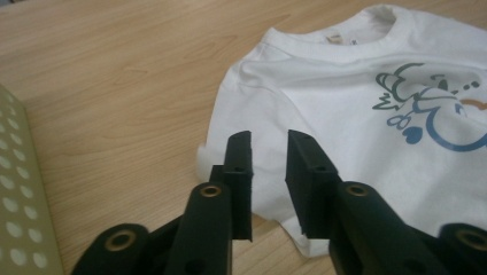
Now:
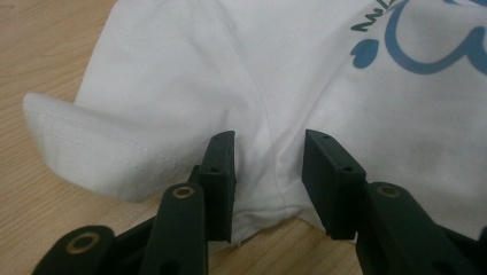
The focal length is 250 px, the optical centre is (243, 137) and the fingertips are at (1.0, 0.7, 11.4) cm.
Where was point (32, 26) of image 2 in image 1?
[159, 87]
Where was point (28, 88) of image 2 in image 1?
[157, 129]
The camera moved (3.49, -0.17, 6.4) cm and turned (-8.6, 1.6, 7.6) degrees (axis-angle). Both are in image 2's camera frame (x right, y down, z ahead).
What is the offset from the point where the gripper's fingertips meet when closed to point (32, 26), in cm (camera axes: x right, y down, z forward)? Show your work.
In image 1: (159, 87)
Lens distortion: small
With the camera's turn undone = (159, 87) rotated by (8.6, -1.6, -7.6) degrees = (139, 59)
Parallax in x = 139 - 32 = 107 px
Pixels from centre = 139 - 243 = -104 px
Depth = (focal length × move right - pixels from centre × move ahead) / parallax = (250 × 3.49 - (-104) × 6.4) / 107 = (872.5 - (-665.6)) / 107 = 1538.1 / 107 = 14.4 cm
Right of the camera ≈ -12.3 cm
Down from the camera ≈ -6.5 cm
From the fingertips = (right, down, depth) - fingertips = (-12.3, -6.5, 14.4) - (1.0, 0.7, 11.4) = (-13.3, -7.2, 3.0) cm
Between the fingers? no
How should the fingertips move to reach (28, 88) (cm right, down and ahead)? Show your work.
In image 1: (157, 129)
Lens distortion: small
With the camera's turn undone = (157, 129) rotated by (8.6, -1.6, -7.6) degrees = (145, 103)
Parallax in x = 145 - 28 = 117 px
Pixels from centre = 145 - 243 = -98 px
Depth = (focal length × move right - pixels from centre × move ahead) / parallax = (250 × 3.49 - (-98) × 6.4) / 117 = (872.5 - (-627.2)) / 117 = 1499.7 / 117 = 12.8 cm
Right of the camera ≈ -11.2 cm
Down from the camera ≈ -2.5 cm
From the fingertips = (right, down, depth) - fingertips = (-11.2, -2.5, 12.8) - (1.0, 0.7, 11.4) = (-12.2, -3.2, 1.4) cm
Between the fingers? no
